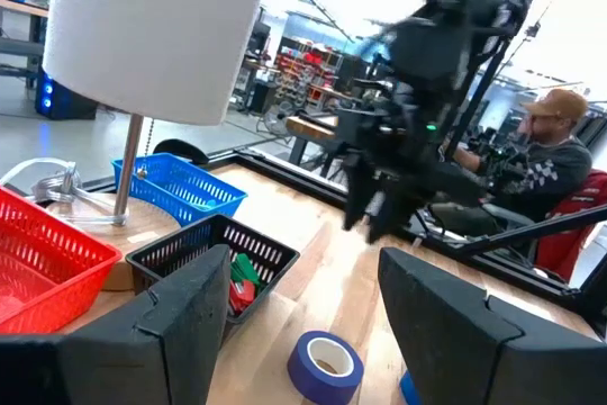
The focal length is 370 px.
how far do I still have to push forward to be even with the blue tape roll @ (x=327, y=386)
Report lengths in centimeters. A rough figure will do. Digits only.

13

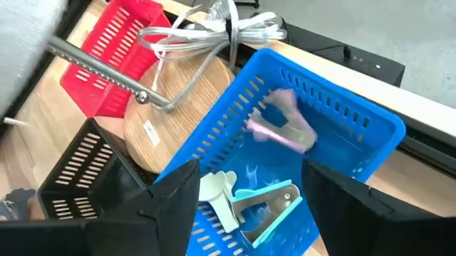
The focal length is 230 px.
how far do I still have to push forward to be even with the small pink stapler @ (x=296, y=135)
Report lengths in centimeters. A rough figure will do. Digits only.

7

